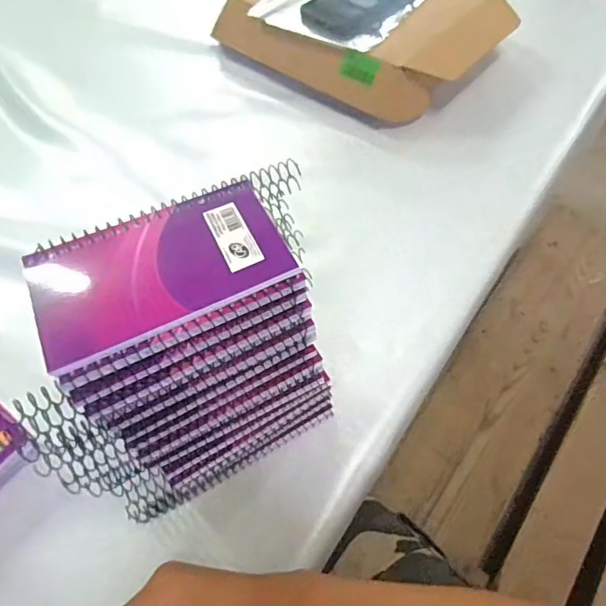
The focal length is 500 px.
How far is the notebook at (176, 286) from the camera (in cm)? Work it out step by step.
Edges: (34, 319), (273, 223)
True span ≈ 13.9 cm
Span in pixels = √((273 - 34)² + (319 - 223)²) = 258 px
Distance from the camera = focal length × true span / span in pixels = 500 × 13.9 / 258 = 26.9 cm
